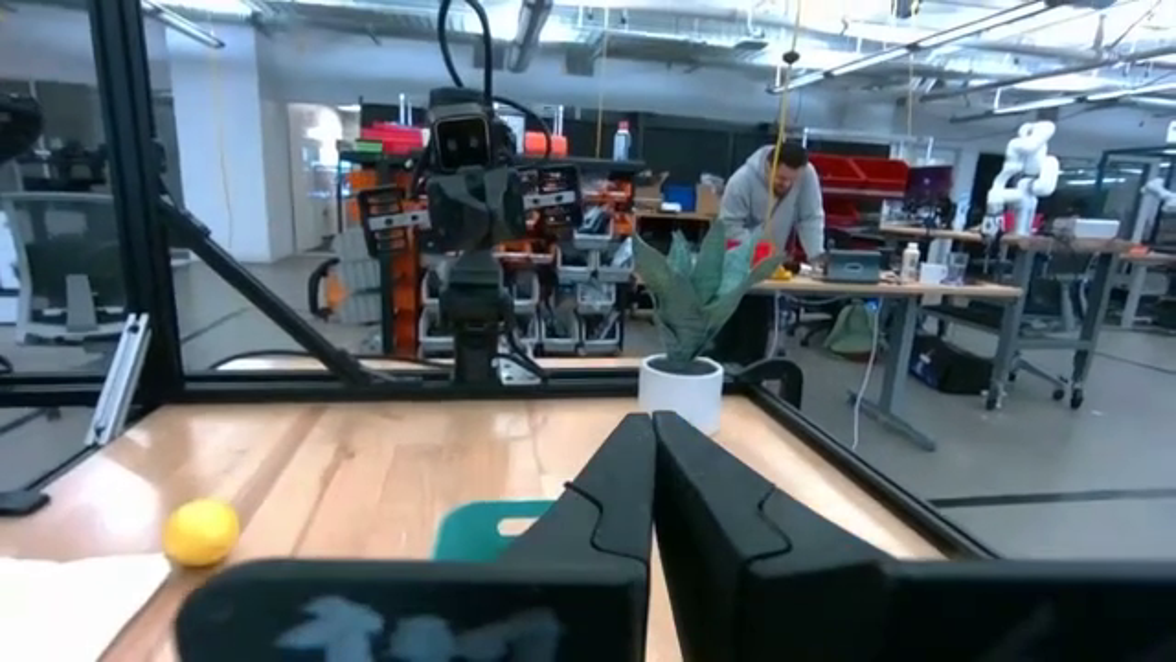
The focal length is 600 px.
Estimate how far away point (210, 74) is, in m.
4.061
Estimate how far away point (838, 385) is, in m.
3.556
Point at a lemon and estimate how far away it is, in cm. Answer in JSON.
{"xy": [203, 530], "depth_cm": 39.1}
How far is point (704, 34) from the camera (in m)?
4.417
